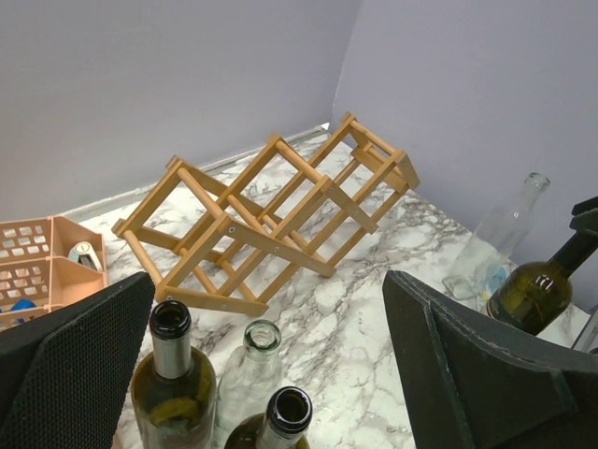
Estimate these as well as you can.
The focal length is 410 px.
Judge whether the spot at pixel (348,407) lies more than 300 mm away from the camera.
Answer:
Yep
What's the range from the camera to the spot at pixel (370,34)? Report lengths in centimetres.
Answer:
94 cm
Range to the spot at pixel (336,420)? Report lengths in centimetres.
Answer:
54 cm
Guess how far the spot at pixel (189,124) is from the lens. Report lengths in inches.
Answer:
31 in
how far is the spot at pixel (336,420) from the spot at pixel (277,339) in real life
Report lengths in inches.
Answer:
11 in
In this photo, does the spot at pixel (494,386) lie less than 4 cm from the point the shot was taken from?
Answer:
Nope
